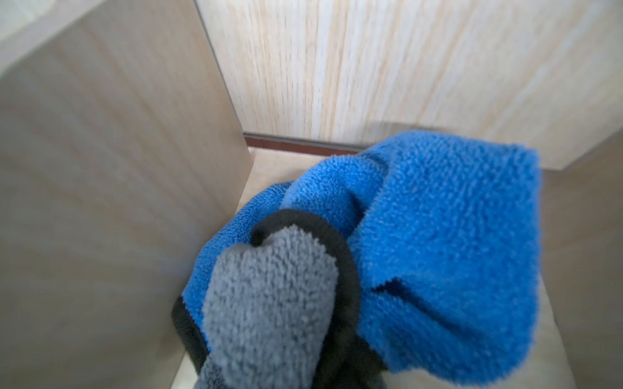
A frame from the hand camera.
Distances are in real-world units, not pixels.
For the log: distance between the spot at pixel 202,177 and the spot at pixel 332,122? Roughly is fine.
~7 centimetres
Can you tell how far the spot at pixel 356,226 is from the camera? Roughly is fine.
~7 centimetres
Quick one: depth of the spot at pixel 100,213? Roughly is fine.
~6 centimetres
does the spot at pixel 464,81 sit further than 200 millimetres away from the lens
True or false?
false
